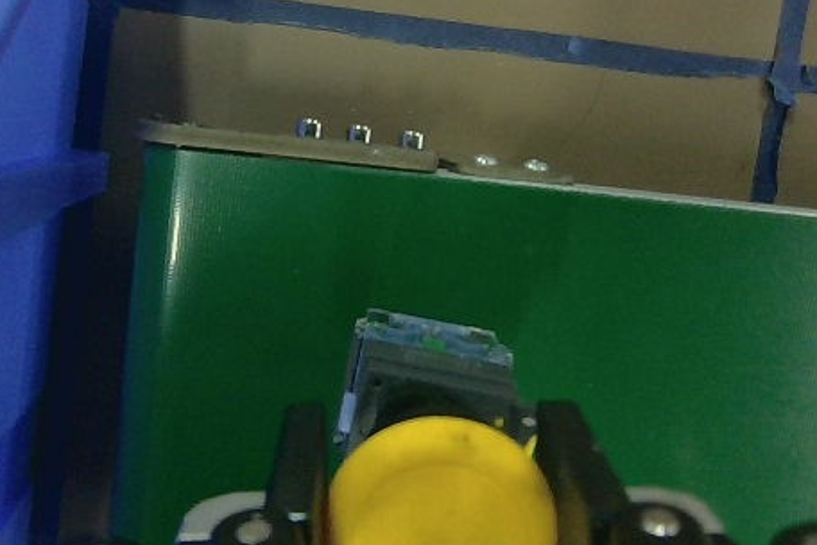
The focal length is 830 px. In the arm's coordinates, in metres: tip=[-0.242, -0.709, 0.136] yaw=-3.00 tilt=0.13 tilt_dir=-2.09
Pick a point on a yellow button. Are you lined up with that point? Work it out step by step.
Yellow button: at (438, 502)
Spot straight below the gripper: (429, 455)
Error right in the image ≈ -0.002 m
Error up in the image ≈ 0.001 m
Image right, in the arm's axes = (cos(yaw), sin(yaw)) = (cos(-3.00), sin(-3.00)) = (-0.990, -0.141)
Image up, in the arm's axes = (-sin(yaw), cos(yaw)) = (0.141, -0.990)
Move = error right · image right + error up · image up = -0.002 · (-0.990, -0.141) + 0.001 · (0.141, -0.990) = (0.002, -0.001) m
New position = tip + move = (-0.242, -0.709) + (0.002, -0.001) = (-0.240, -0.710) m
Length of the move = √(0.002² + (-0.001)²) = 0.002 m
Lined up (within 0.02 m)? 0.002 < 0.02, so yes
